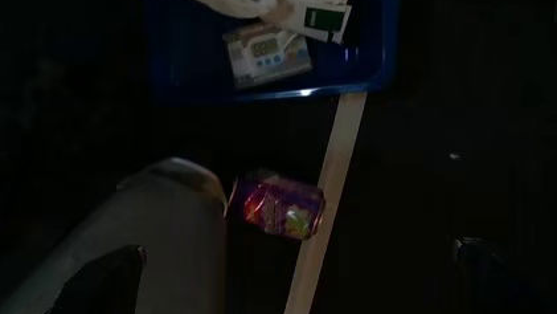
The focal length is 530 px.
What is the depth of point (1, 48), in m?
0.63
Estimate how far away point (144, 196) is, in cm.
22.1
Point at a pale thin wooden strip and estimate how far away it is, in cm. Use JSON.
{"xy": [349, 111], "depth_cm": 62.9}
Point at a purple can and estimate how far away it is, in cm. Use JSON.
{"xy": [282, 204], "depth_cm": 58.8}
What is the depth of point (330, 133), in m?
0.63
